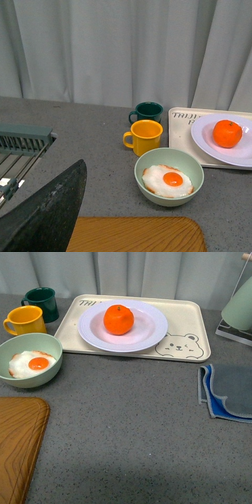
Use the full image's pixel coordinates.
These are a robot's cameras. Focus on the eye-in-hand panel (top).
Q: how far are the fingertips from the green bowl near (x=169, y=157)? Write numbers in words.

Fifteen inches.

